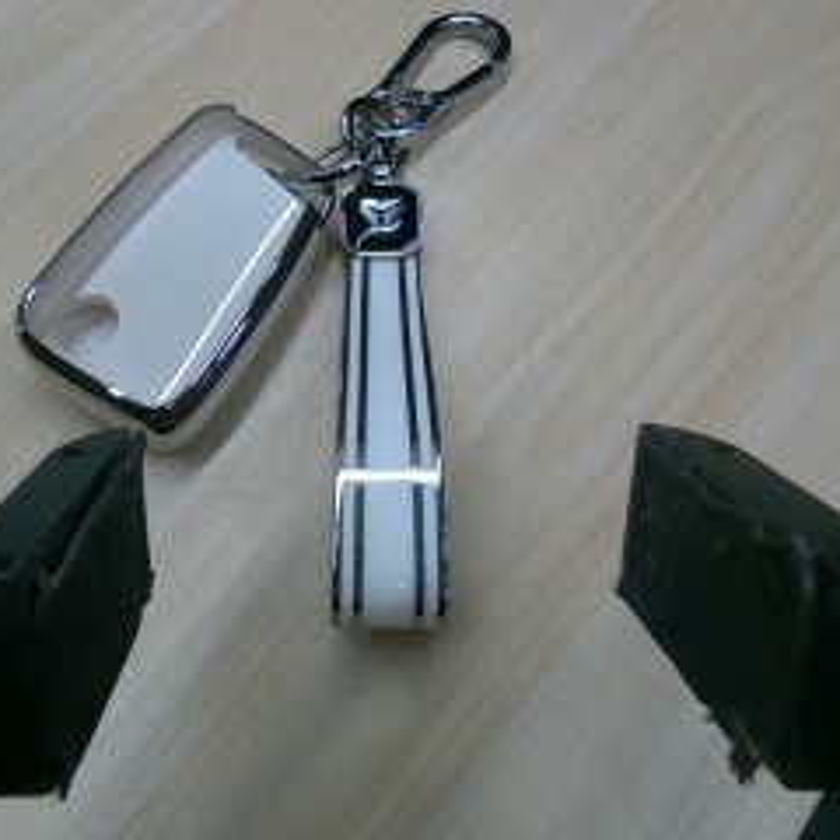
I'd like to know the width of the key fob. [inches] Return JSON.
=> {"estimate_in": 1.6}
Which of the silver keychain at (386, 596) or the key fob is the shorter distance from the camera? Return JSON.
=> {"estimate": "silver keychain"}
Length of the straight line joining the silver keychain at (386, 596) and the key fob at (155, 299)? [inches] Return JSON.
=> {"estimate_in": 2.7}
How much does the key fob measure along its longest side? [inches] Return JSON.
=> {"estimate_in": 2.6}
